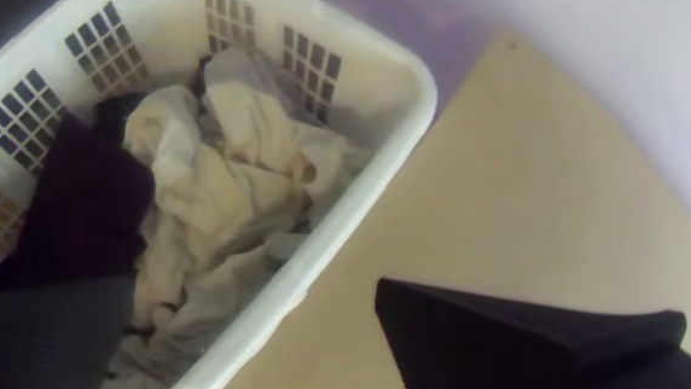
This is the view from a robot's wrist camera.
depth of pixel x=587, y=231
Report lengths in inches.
14.5 inches.
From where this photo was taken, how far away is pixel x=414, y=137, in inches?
13.7 inches.
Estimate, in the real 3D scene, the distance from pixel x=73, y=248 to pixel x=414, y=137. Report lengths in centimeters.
36.9 centimeters.
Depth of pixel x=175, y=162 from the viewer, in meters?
0.347 meters.
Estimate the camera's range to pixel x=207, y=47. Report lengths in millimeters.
518 millimeters.
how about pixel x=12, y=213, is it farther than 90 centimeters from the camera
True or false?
False.
